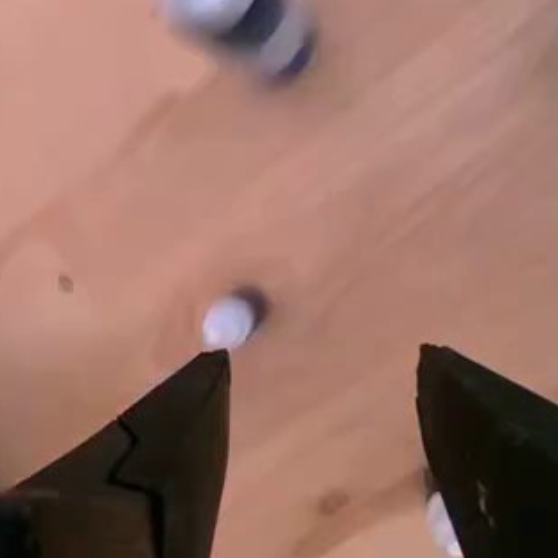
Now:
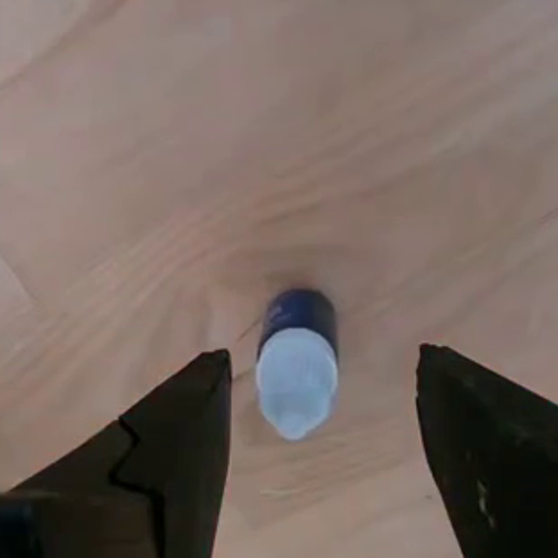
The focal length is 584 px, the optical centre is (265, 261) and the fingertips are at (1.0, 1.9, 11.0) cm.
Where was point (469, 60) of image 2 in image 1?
[323, 151]
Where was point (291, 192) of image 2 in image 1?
[240, 229]
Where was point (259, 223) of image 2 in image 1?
[225, 248]
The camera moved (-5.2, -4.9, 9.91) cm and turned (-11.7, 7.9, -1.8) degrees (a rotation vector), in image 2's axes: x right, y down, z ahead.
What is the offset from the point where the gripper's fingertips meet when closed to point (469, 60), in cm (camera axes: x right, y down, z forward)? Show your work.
Match in image 1: (323, 151)
Lens distortion: small
Corrected for the turn = (323, 151) rotated by (11.7, -7.9, 1.8) degrees = (249, 22)
Disparity in x = 249 - 469 = -220 px
Pixels from centre = 249 - 265 = -16 px
Depth = (focal length × move right - pixels from centre × move ahead) / disparity = (584 × (-5.2) - (-16) × 9.91) / (-220) = (-3036.8 - (-158.56)) / (-220) = -2878.24 / (-220) = 13.1 cm
Right of the camera = (x - centre x) × depth / focal length = (469 - 265) × 13.1 / 584 = 4.6 cm
Down from the camera = (y - centre y) × depth / focal length = (60 - 261) × 13.1 / 584 = -4.5 cm
Offset = (right, down, depth) - fingertips = (4.6, -4.5, 13.1) - (1.0, 1.9, 11.0) = (3.6, -6.4, 2.1) cm
Would closing now pinch that exact spot? no
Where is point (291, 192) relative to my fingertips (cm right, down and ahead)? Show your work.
Match in image 1: (240, 229)
Lens distortion: small
Corrected for the turn = (240, 229) rotated by (11.7, -7.9, 1.8) degrees = (159, 102)
Disparity in x = 159 - 291 = -132 px
Pixels from centre = 159 - 265 = -106 px
Depth = (focal length × move right - pixels from centre × move ahead) / disparity = (584 × (-5.2) - (-106) × 9.91) / (-132) = (-3036.8 - (-1050.46)) / (-132) = -1986.34 / (-132) = 15.0 cm
Right of the camera = (x - centre x) × depth / focal length = (291 - 265) × 15.0 / 584 = 0.7 cm
Down from the camera = (y - centre y) × depth / focal length = (192 - 261) × 15.0 / 584 = -1.8 cm
Offset = (right, down, depth) - fingertips = (0.7, -1.8, 15.0) - (1.0, 1.9, 11.0) = (-0.3, -3.7, 4.0) cm
Would closing now pinch that exact spot? no
